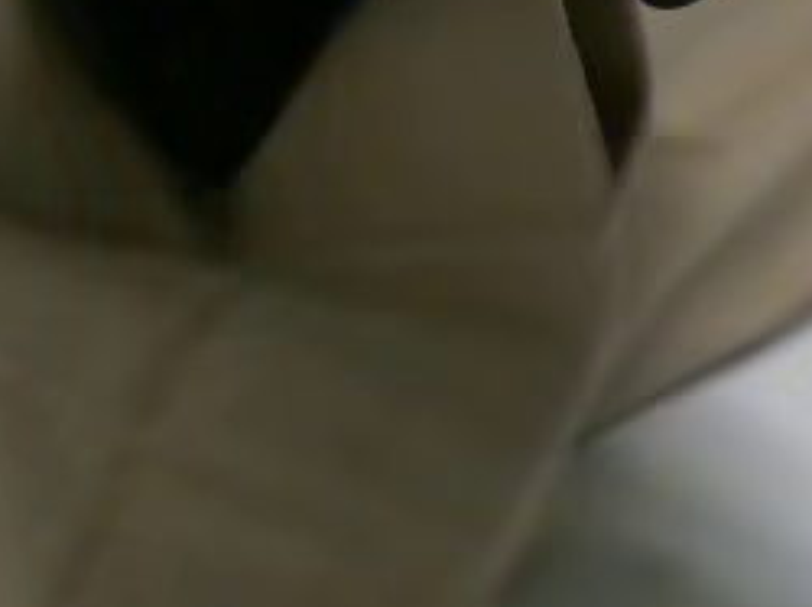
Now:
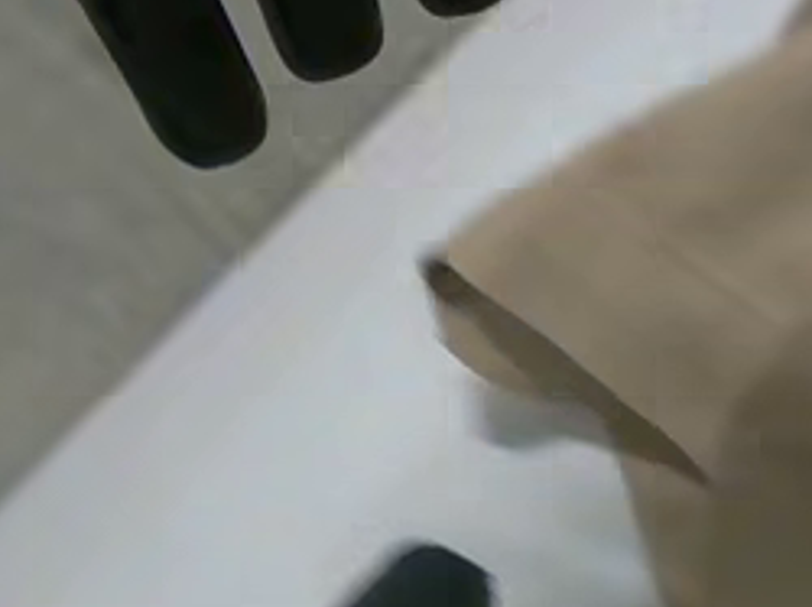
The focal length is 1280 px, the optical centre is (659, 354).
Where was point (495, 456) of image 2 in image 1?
out of view
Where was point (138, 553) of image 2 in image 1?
out of view
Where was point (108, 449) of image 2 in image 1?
out of view
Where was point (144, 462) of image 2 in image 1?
out of view
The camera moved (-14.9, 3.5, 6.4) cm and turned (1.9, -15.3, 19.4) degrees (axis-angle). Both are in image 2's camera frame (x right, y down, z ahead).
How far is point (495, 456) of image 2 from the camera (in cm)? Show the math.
In image 1: out of view, so can't triangulate
Estimated depth ≈ 34.3 cm
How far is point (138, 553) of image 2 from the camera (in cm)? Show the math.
In image 1: out of view, so can't triangulate
Estimated depth ≈ 44.5 cm
